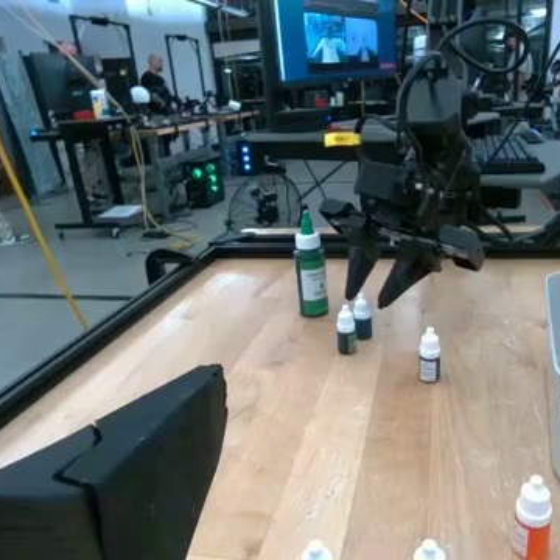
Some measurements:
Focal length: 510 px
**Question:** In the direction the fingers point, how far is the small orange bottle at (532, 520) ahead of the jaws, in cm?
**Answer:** 10.6

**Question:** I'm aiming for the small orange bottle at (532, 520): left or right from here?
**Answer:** right

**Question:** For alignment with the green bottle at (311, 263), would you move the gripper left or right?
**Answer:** left

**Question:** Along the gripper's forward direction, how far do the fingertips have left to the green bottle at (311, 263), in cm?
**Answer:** 43.3

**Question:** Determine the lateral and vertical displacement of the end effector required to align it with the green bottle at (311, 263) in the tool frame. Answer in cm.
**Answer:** left 4.8 / down 11.2

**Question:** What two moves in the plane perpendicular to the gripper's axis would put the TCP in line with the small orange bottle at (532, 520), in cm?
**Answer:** right 8.7 / down 14.8

